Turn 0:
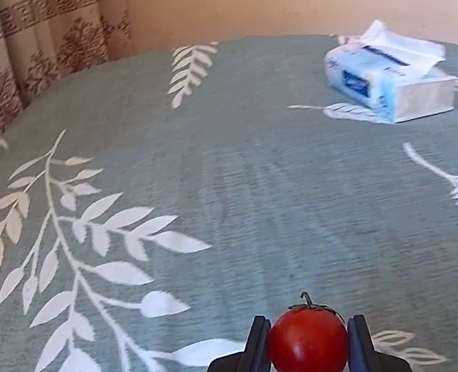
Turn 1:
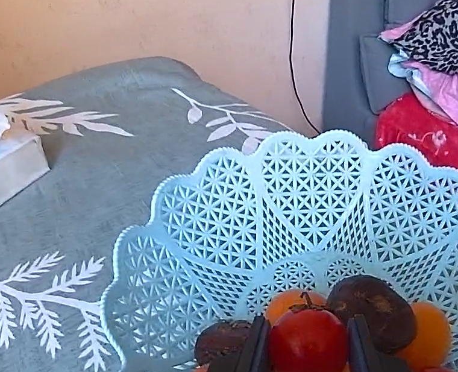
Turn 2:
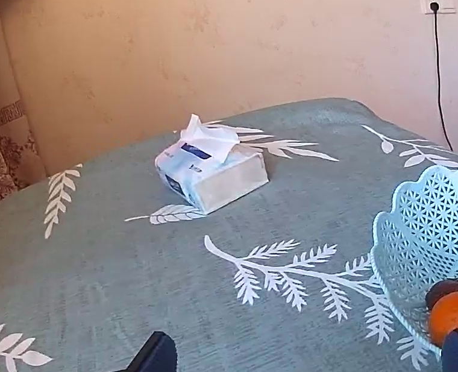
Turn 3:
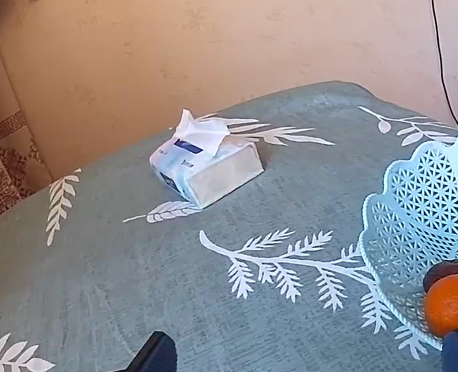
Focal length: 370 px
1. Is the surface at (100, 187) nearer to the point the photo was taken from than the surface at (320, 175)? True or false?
false
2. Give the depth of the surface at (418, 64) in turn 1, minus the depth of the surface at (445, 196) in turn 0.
93.5 cm
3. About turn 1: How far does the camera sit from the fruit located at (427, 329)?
approximately 14.4 cm
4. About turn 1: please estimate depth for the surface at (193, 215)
approximately 22.0 cm
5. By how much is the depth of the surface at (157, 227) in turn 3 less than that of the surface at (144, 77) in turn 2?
72.7 cm
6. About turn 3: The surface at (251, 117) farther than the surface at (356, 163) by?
approximately 19.3 cm
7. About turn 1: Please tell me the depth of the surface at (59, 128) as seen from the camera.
approximately 41.1 cm
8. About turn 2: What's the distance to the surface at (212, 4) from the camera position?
approximately 108.4 cm
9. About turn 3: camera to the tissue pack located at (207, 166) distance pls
approximately 39.9 cm
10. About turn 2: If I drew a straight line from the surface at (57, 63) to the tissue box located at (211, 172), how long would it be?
approximately 93.5 cm
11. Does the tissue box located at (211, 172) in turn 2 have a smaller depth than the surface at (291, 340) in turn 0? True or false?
false
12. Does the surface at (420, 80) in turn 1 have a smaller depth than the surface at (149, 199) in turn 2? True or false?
false
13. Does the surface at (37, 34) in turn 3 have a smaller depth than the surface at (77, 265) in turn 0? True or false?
false
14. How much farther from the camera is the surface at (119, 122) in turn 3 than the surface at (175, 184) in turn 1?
95.4 cm
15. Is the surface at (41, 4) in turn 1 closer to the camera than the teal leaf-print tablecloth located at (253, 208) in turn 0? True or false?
false
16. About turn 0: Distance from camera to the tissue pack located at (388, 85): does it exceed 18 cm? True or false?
true
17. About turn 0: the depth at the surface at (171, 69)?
approximately 49.0 cm
